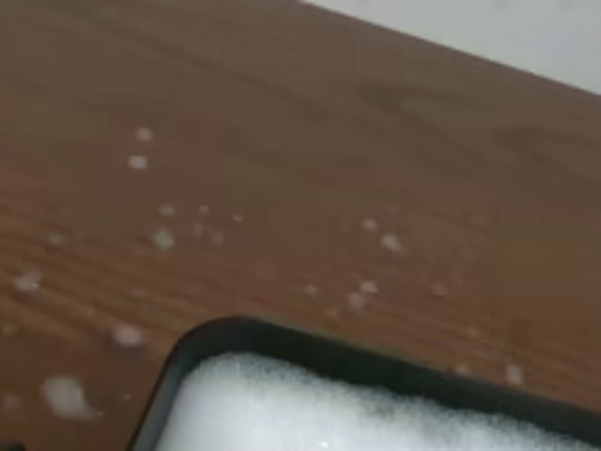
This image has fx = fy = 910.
Between the spot at pixel (20, 6) and the spot at pixel (29, 132), the one closer to the camera is the spot at pixel (29, 132).
The estimated depth of the spot at pixel (468, 315) from the camera is 38.4 cm.
The spot at pixel (260, 9) has a depth from the camera of 58.7 cm.
The spot at pixel (360, 187) appears at a camera distance of 44.7 cm.
The scene depth at the spot at pixel (290, 407) is 28.5 cm.
From the lens, the spot at pixel (140, 299) is about 35.4 cm away.
The real-world distance between the spot at pixel (360, 187) and the spot at pixel (29, 132) is approximately 15.6 cm.
